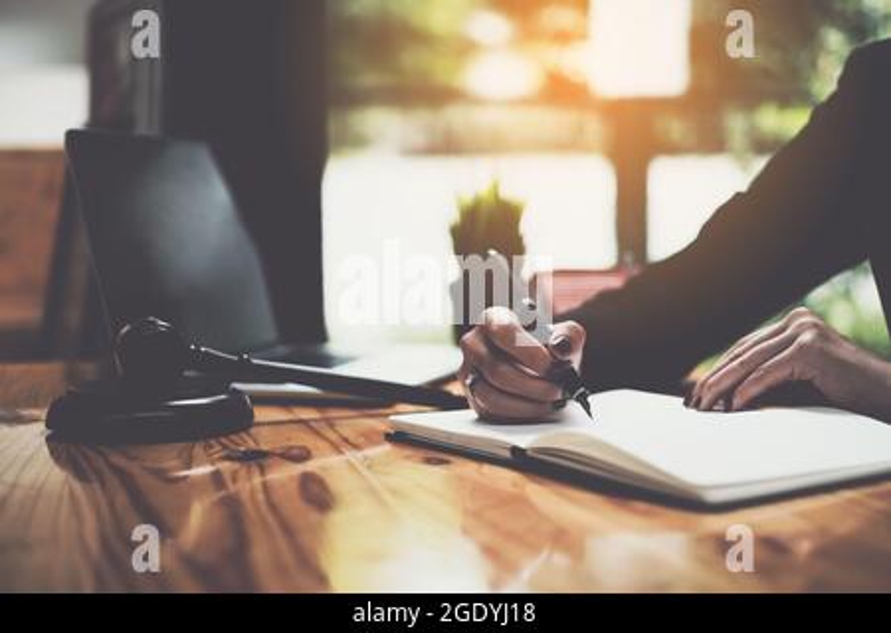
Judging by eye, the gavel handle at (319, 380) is 1.16 m from the camera.
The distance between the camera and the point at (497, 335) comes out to 1.09 m.
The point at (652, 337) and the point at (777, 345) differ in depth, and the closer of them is the point at (777, 345).
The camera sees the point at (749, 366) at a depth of 1.12 m.
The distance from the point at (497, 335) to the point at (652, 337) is 0.32 m.
